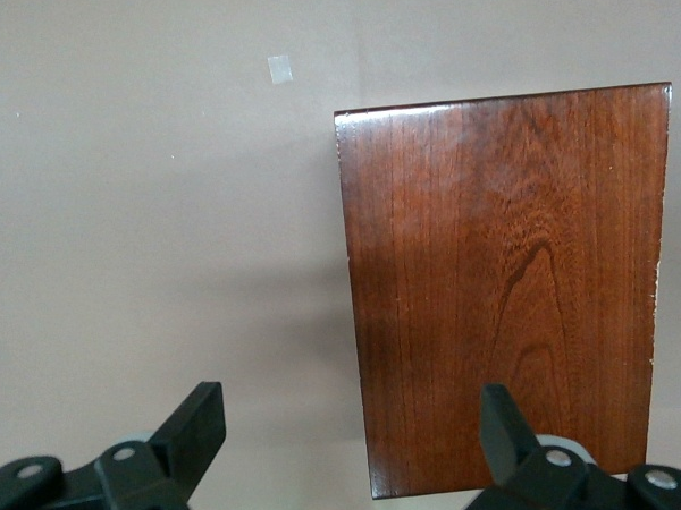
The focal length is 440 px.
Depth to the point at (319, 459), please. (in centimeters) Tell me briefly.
The depth of the point at (319, 459) is 62.0 centimeters.
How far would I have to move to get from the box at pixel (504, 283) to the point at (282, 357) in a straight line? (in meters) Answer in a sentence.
The segment joining the box at pixel (504, 283) and the point at (282, 357) has a length of 0.334 meters.
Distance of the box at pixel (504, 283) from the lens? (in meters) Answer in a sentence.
Along the camera's viewing axis, the box at pixel (504, 283) is 0.358 meters out.
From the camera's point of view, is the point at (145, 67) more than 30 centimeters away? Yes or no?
Yes
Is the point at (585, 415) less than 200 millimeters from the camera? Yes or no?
No
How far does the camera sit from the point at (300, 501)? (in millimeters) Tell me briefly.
The point at (300, 501) sits 635 millimeters from the camera.
